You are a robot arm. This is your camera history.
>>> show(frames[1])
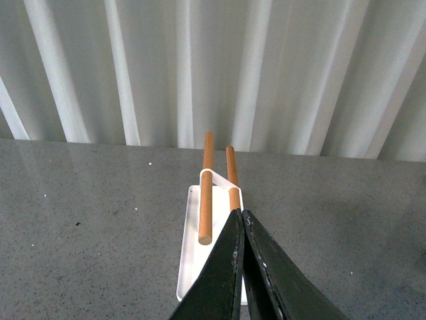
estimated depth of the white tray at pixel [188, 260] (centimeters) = 39.9
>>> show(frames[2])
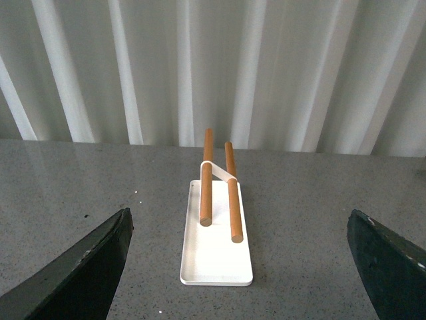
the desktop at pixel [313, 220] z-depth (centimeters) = 50.1
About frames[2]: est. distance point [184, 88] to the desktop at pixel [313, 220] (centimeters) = 41.8
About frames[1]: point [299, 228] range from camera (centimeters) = 47.3
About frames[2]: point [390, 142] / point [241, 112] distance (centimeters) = 45.0
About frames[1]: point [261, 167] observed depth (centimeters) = 64.5
